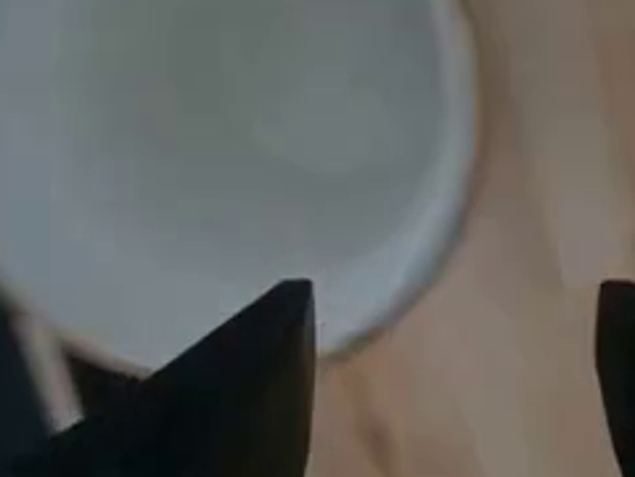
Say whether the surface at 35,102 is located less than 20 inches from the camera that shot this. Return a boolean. True
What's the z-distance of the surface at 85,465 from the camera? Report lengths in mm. 65
